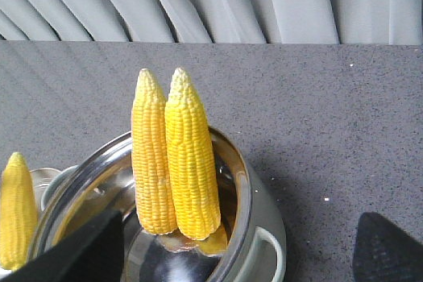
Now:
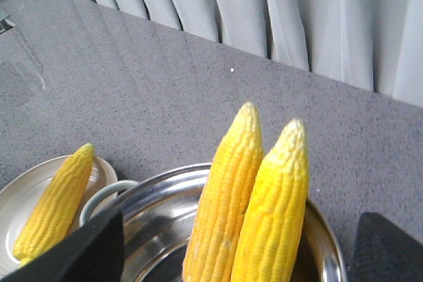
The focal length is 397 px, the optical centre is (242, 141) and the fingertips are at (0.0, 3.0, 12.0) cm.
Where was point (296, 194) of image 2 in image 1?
[196, 122]
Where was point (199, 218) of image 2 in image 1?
[135, 170]
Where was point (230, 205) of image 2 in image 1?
[154, 150]
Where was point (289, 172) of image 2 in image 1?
[184, 107]
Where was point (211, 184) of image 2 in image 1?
[135, 140]
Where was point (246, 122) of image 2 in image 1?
[145, 83]
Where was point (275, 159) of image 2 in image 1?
[171, 101]
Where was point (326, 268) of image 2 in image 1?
[237, 172]
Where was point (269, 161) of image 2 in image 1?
[168, 104]
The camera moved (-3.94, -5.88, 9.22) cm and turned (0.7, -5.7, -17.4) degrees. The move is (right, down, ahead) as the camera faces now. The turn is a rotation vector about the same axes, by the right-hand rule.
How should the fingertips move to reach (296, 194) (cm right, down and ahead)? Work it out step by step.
Match in image 1: (196, 122)
Lens distortion: small
With the camera's turn undone = (196, 122) rotated by (-0.7, 5.7, 17.4) degrees = (242, 120)
Parallax in y = 120 - 194 = -74 px
Pixels from centre = 120 - 141 = -21 px
Depth = (focal length * move down - pixels from centre * move ahead) / parallax = (397 * (-5.88) - (-21) * 9.22) / (-74) = (-2334.36 - (-193.62)) / (-74) = -2140.74 / (-74) = 28.9 cm
Right of the camera = (x - centre x) * depth / focal length = (296 - 242) * 28.9 / 397 = 3.9 cm
Down from the camera = (y - centre y) * depth / focal length = (194 - 141) * 28.9 / 397 = 3.9 cm
Offset = (right, down, depth) - fingertips = (3.9, 3.9, 28.9) - (0.0, 3.0, 12.0) = (3.9, 0.9, 16.9) cm
Between the fingers? no
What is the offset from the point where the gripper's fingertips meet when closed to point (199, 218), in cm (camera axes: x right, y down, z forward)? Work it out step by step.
Match in image 1: (135, 170)
Lens distortion: small
With the camera's turn undone = (135, 170) rotated by (-0.7, 5.7, 17.4) degrees = (171, 147)
Parallax in y = 147 - 218 = -71 px
Pixels from centre = 147 - 141 = 6 px
Depth = (focal length * move down - pixels from centre * move ahead) / parallax = (397 * (-5.88) - 6 * 9.22) / (-71) = (-2334.36 - 55.32) / (-71) = -2389.68 / (-71) = 33.7 cm
Right of the camera = (x - centre x) * depth / focal length = (199 - 242) * 33.7 / 397 = -3.7 cm
Down from the camera = (y - centre y) * depth / focal length = (218 - 141) * 33.7 / 397 = 6.5 cm
Offset = (right, down, depth) - fingertips = (-3.7, 6.5, 33.7) - (0.0, 3.0, 12.0) = (-3.7, 3.5, 21.7) cm
Between the fingers? no
